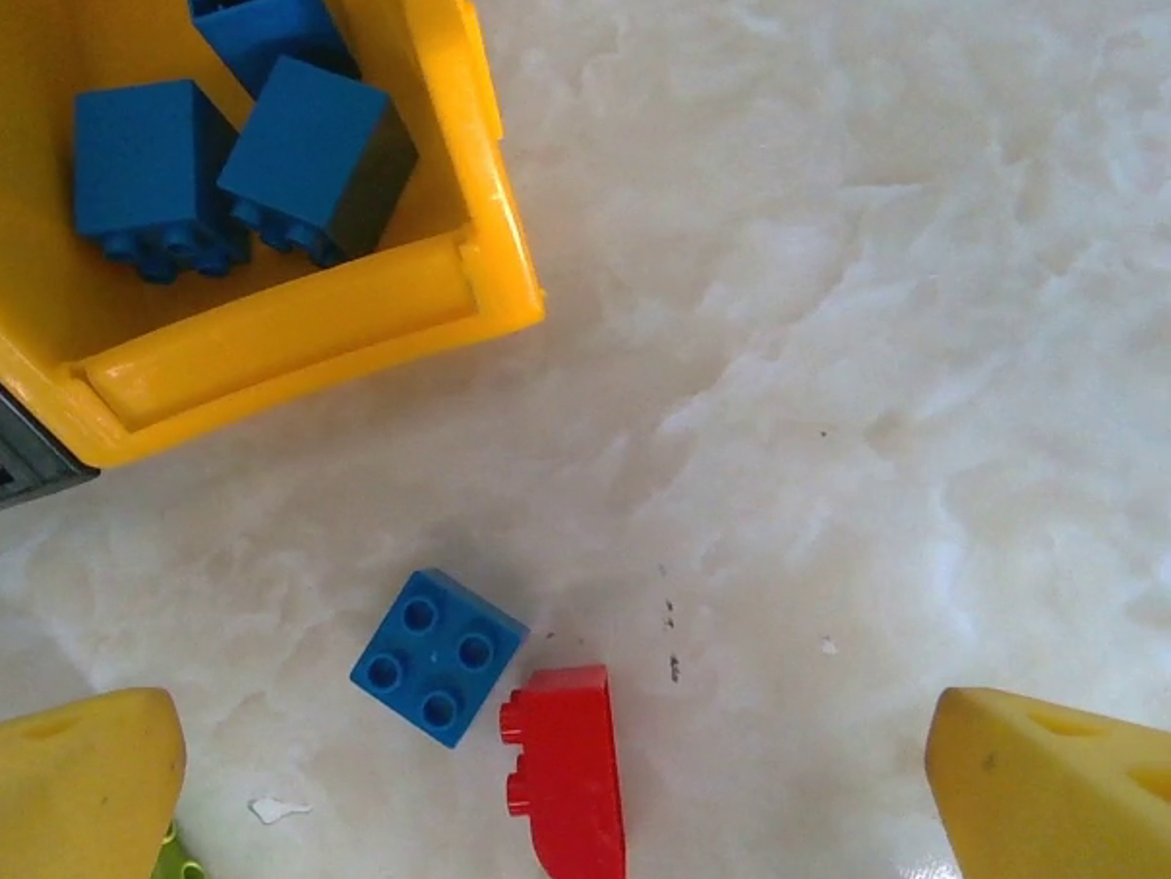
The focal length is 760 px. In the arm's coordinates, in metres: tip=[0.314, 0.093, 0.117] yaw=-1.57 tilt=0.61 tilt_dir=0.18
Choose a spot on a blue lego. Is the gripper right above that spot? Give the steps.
Blue lego: pixel (442, 645)
Spot straight below the gripper: (603, 633)
Gap right in the picture: about -0.038 m
Gap up in the picture: about -0.001 m
Picture right, in the arm's axes = (cos(yaw), sin(yaw)) = (cos(-1.57), sin(-1.57)) = (0.001, -1.000)
Picture up, in the arm's axes = (-sin(yaw), cos(yaw)) = (1.000, 0.001)
Move = gap right * picture right + gap up * picture up = -0.038 * (0.001, -1.000) + (-0.001) * (1.000, 0.001) = (-0.001, 0.038) m
New position = tip + move = (0.314, 0.093) + (-0.001, 0.038) = (0.313, 0.131) m
Distance to move = sqrt((-0.001)^2 + 0.038^2) = 0.038 m
Lined up (within 0.02 m)? 0.038 >= 0.02, so no
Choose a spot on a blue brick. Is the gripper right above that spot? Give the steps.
Blue brick: pixel (322, 161)
Spot straight below the gripper: (603, 633)
Gap right in the picture: about -0.066 m
Gap up in the picture: about 0.117 m
Picture right, in the arm's axes = (cos(yaw), sin(yaw)) = (cos(-1.57), sin(-1.57)) = (0.001, -1.000)
Picture up, in the arm's axes = (-sin(yaw), cos(yaw)) = (1.000, 0.001)
Move = gap right * picture right + gap up * picture up = -0.066 * (0.001, -1.000) + 0.117 * (1.000, 0.001) = (0.117, 0.066) m
New position = tip + move = (0.314, 0.093) + (0.117, 0.066) = (0.431, 0.159) m
Distance to move = sqrt(0.117^2 + 0.066^2) = 0.134 m
Lined up (within 0.02 m)? 0.134 >= 0.02, so no
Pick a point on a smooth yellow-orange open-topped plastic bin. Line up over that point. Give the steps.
Smooth yellow-orange open-topped plastic bin: pixel (128, 364)
Spot straight below the gripper: (603, 633)
Gap right in the picture: about -0.105 m
Gap up in the picture: about 0.064 m
Picture right, in the arm's axes = (cos(yaw), sin(yaw)) = (cos(-1.57), sin(-1.57)) = (0.001, -1.000)
Picture up, in the arm's axes = (-sin(yaw), cos(yaw)) = (1.000, 0.001)
Move = gap right * picture right + gap up * picture up = -0.105 * (0.001, -1.000) + 0.064 * (1.000, 0.001) = (0.064, 0.105) m
New position = tip + move = (0.314, 0.093) + (0.064, 0.105) = (0.378, 0.198) m
Distance to move = sqrt(0.064^2 + 0.105^2) = 0.123 m
Already lined up (within 0.02 m)? 0.123 >= 0.02, so no
